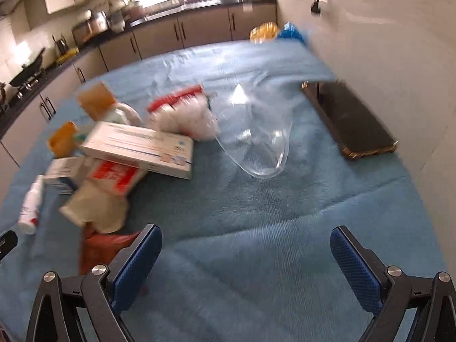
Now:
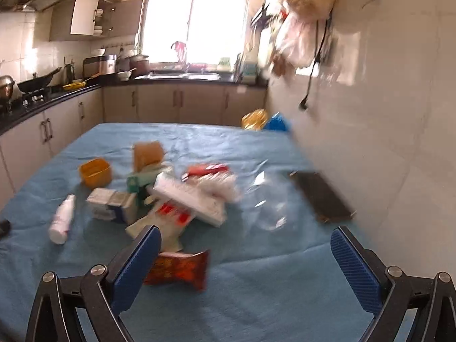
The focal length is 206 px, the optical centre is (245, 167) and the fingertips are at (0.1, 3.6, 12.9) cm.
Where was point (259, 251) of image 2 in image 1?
[242, 216]
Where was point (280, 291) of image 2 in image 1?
[268, 292]
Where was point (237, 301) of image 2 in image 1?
[198, 308]
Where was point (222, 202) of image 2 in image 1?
[191, 141]
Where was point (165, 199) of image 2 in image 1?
[102, 156]
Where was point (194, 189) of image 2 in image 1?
[148, 131]
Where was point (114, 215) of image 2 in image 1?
[70, 188]
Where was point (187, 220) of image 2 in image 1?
[132, 180]
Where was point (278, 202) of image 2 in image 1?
[276, 129]
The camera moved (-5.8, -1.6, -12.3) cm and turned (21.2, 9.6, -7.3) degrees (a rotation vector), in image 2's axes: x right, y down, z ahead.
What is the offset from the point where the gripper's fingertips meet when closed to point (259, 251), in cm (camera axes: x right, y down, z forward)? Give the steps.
Same point in image 1: (242, 216)
Lens distortion: small
With the camera's turn undone = (242, 216) rotated by (-21.2, -9.6, 7.3) degrees = (190, 308)
Disparity in x = 190 - 259 = -69 px
Pixels from centre = 190 - 245 = -55 px
Depth = (focal length * move right - pixels from centre * move ahead) / disparity = (206 * (-5.8) - (-55) * (-12.3)) / (-69) = (-1194.8 - 676.5) / (-69) = -1871.3 / (-69) = 27.1 cm
Right of the camera ~ 1.9 cm
Down from the camera ~ 11.8 cm
Offset = (right, down, depth) - fingertips = (1.9, 11.8, 27.1) - (0.1, 3.6, 12.9) = (1.8, 8.2, 14.2) cm
Between the fingers? no
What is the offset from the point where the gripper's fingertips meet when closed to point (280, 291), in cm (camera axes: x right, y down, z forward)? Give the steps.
Same point in image 1: (268, 292)
Lens distortion: large, but it mostly cancels out here
With the camera's turn undone = (268, 292) rotated by (-21.2, -9.6, 7.3) degrees = (206, 436)
Disparity in y = 436 - 291 = 145 px
Pixels from centre = 436 - 167 = 269 px
Depth = (focal length * move down - pixels from centre * move ahead) / disparity = (206 * (-1.6) - 269 * (-12.3)) / 145 = (-329.6 - (-3308.7)) / 145 = 2979.1 / 145 = 20.5 cm
Right of the camera ~ 4.0 cm
Down from the camera ~ 14.4 cm
Offset = (right, down, depth) - fingertips = (4.0, 14.4, 20.5) - (0.1, 3.6, 12.9) = (3.9, 10.8, 7.6) cm
Between the fingers? no
